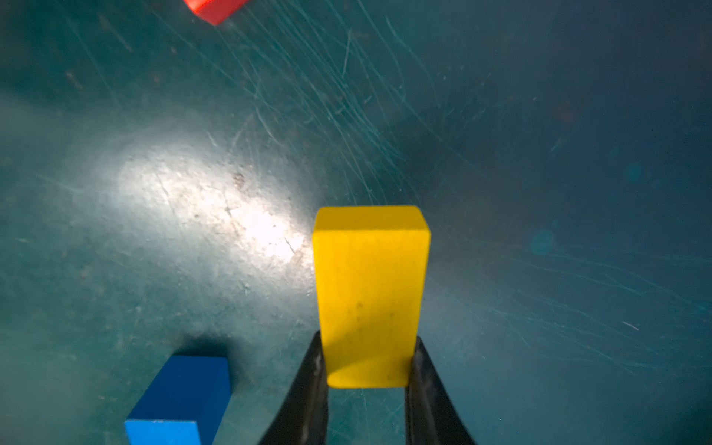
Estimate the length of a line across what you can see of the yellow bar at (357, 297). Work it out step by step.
Physical size ≈ 2.8 cm
Opposite edges: (317, 298), (421, 296)
Apparent size = √((421 − 317)² + (298 − 296)²) = 104 px
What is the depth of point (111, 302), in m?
0.12
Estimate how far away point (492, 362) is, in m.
0.14
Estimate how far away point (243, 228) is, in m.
0.11
